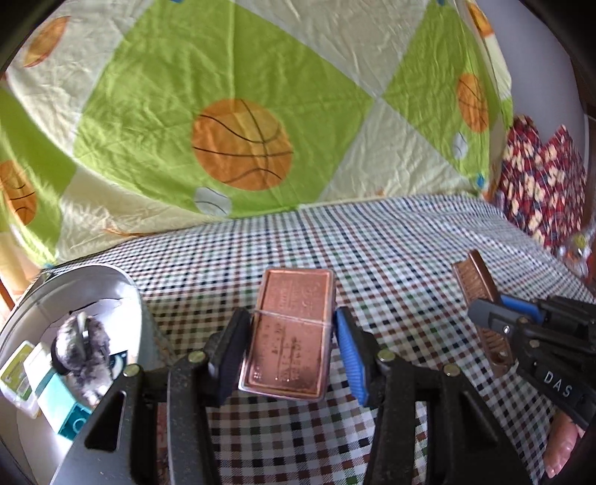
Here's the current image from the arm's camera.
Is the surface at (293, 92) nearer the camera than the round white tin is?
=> no
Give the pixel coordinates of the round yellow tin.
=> This photo doesn't show any round yellow tin.
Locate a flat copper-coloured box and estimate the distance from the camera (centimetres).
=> (293, 331), 11.0 cm
